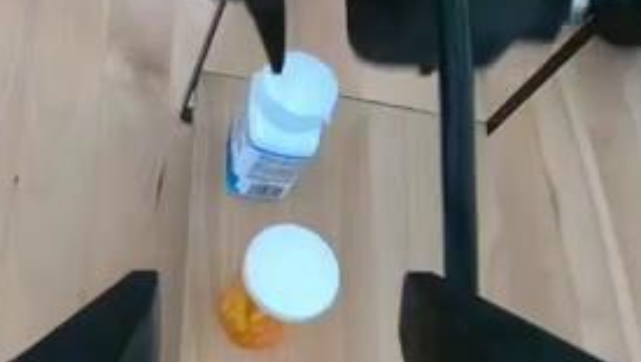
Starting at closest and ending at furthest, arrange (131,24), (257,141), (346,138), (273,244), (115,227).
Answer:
1. (273,244)
2. (257,141)
3. (115,227)
4. (346,138)
5. (131,24)

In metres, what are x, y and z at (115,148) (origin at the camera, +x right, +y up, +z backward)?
(-0.132, 0.021, -0.470)

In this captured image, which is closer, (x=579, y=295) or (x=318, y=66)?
(x=318, y=66)

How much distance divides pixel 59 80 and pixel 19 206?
3.78 inches

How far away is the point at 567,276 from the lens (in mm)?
550

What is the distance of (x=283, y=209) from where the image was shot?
0.439 meters

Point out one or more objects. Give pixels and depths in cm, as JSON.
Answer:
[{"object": "blue label", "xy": [273, 136], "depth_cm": 38.4}, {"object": "orange bottle", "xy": [273, 283], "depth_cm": 34.2}]

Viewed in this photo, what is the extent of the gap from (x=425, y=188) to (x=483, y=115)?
0.451 ft

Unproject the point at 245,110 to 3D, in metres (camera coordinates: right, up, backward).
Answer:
(-0.040, 0.037, -0.398)

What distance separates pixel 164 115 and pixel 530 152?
277 millimetres

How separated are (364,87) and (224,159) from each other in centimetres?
16.4

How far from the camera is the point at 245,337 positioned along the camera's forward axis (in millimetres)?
385

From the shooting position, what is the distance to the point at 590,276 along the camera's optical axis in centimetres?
55.7

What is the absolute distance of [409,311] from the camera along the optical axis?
0.344 feet

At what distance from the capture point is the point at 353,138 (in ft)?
1.580

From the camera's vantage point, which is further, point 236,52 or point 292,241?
point 236,52

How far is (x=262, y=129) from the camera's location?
1.266 feet

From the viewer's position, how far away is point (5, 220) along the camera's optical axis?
422mm
